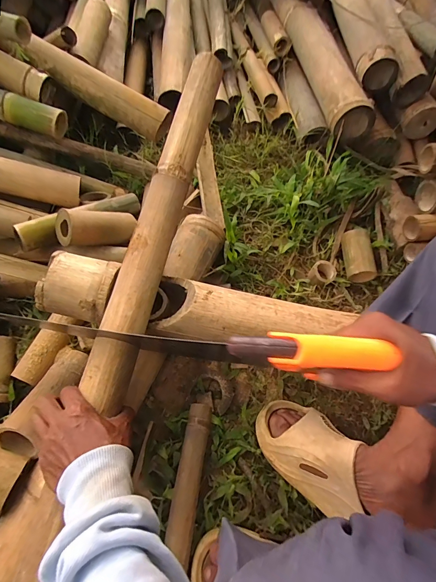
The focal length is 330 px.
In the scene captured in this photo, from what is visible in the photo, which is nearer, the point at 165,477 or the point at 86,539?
the point at 86,539

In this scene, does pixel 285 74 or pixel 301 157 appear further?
pixel 285 74

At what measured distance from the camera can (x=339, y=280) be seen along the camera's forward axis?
0.674m

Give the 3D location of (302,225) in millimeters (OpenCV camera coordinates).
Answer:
(181, -140, 707)

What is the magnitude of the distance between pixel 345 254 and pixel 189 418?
0.446m

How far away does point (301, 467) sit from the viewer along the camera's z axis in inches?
17.71

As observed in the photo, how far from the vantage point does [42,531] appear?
0.343 metres

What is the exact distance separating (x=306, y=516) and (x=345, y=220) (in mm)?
562

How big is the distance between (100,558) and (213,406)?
297 millimetres

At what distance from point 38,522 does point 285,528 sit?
0.318 meters

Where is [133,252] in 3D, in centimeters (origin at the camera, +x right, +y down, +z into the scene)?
(-11.5, -5.2, 44.8)

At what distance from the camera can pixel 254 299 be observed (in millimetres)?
472

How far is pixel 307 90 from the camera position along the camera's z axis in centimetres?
85.3

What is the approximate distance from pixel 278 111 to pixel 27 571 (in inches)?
38.49

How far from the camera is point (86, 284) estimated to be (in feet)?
1.423

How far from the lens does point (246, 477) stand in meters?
0.490

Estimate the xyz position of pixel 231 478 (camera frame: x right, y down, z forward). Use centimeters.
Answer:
(2.1, 27.7, 48.9)

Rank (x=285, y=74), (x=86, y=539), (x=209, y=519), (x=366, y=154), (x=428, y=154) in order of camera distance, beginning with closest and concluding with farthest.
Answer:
(x=86, y=539), (x=209, y=519), (x=428, y=154), (x=366, y=154), (x=285, y=74)

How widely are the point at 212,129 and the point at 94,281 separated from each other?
1.969ft

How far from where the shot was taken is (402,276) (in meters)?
0.470

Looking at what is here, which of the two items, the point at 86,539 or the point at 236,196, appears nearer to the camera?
the point at 86,539

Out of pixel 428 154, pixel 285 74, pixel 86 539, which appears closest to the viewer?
pixel 86 539

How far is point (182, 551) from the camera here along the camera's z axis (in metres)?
0.430
